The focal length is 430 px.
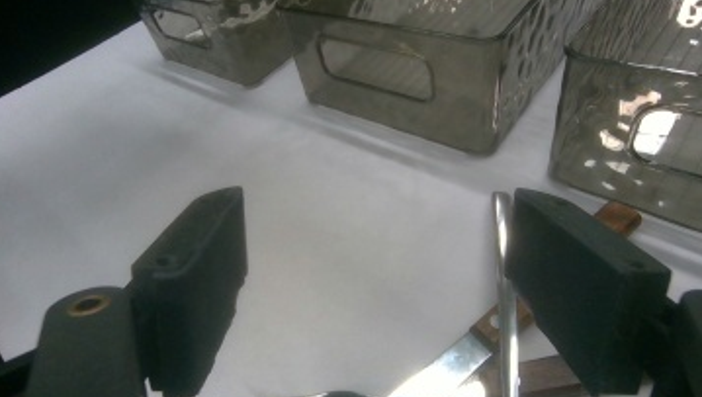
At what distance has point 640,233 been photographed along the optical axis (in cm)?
20.2

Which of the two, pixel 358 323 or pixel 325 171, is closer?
pixel 358 323

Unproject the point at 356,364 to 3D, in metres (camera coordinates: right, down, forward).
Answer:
(0.002, 0.072, 0.185)

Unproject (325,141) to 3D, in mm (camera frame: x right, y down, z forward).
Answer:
(-18, -39, 290)

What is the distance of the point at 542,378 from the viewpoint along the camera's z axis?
0.524ft

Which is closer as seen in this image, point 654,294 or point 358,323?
point 654,294

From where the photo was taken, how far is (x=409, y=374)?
17.9 cm

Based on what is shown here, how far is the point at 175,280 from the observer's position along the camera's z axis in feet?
0.21

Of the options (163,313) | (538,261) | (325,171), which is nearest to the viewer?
(163,313)

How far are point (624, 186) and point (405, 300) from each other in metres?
0.12

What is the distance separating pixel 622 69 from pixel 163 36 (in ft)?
1.22

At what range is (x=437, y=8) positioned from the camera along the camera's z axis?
38.5cm

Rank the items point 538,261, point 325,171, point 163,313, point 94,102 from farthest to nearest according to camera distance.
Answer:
1. point 94,102
2. point 325,171
3. point 538,261
4. point 163,313

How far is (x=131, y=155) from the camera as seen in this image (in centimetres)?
32.2

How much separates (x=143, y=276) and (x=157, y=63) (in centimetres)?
42.0

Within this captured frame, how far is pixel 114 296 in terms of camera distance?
65 mm

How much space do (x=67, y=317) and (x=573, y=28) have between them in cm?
32.8

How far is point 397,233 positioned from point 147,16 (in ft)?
1.07

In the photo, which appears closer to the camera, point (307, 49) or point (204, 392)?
point (204, 392)

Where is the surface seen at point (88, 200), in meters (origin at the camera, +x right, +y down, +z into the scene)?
(-0.187, 0.001, 0.295)

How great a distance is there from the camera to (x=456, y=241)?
21.8 centimetres

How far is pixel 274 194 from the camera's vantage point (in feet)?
0.87

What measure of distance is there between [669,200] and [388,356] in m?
0.14
